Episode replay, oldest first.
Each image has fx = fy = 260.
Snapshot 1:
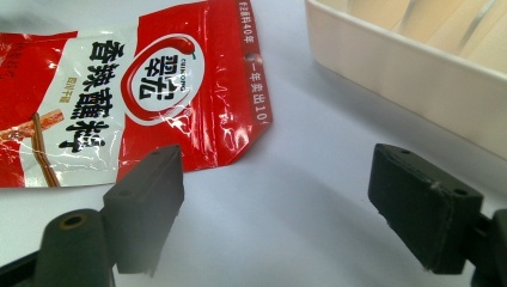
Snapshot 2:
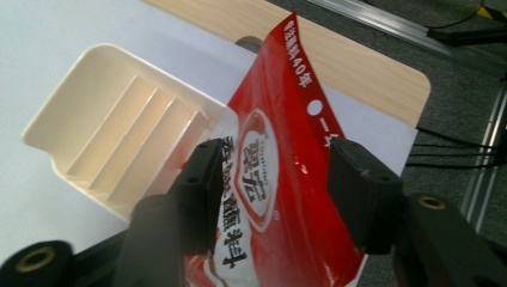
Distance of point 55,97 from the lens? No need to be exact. Approximately 0.25 m
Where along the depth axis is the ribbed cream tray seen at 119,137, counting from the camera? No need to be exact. Approximately 0.27 m
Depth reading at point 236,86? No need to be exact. Approximately 0.35 m
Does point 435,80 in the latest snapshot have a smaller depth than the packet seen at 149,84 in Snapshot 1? No
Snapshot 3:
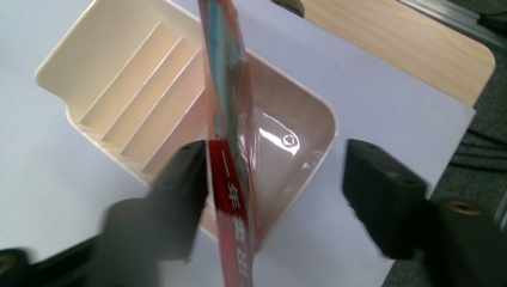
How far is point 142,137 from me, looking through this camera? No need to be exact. Approximately 0.24 m
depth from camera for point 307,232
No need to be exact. Approximately 0.27 m
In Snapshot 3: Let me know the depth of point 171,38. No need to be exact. Approximately 0.25 m
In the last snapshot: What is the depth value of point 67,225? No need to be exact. Approximately 0.29 m
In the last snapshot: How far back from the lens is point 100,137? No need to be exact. Approximately 0.24 m
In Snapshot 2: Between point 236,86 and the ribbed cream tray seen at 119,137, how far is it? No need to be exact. Approximately 0.16 m
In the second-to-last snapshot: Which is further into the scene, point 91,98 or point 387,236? Point 91,98
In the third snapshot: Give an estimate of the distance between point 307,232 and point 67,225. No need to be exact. Approximately 0.26 m
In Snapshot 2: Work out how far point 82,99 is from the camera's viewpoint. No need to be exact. Approximately 0.27 m
